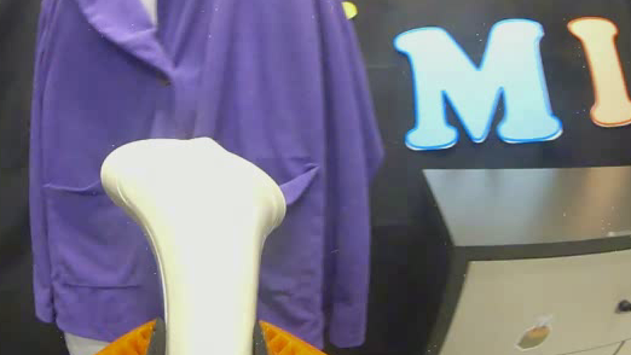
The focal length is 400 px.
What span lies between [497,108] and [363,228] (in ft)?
1.990

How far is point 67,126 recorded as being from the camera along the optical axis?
1.192 ft

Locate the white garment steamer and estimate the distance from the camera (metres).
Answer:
(202, 273), 0.133 metres

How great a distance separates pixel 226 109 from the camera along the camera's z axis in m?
0.335

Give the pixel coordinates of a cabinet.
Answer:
[582, 296]

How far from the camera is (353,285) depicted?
0.368 m

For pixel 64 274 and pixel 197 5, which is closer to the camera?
pixel 197 5

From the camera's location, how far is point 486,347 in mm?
321

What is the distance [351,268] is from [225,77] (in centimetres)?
23.2

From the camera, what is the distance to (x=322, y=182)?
1.145ft

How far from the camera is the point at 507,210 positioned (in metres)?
0.392

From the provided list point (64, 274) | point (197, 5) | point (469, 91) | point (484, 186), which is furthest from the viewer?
point (469, 91)

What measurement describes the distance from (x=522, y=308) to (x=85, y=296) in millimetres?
450

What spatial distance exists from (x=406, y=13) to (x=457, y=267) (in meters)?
0.730

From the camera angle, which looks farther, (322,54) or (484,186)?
(484,186)

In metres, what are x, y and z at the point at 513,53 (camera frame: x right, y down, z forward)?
(0.471, -0.300, 0.786)

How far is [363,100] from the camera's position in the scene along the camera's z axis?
379 millimetres

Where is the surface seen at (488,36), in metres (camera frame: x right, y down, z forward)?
(0.419, -0.347, 0.797)

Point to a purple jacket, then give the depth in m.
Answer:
(219,102), 0.329 m

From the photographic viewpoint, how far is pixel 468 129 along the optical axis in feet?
2.675
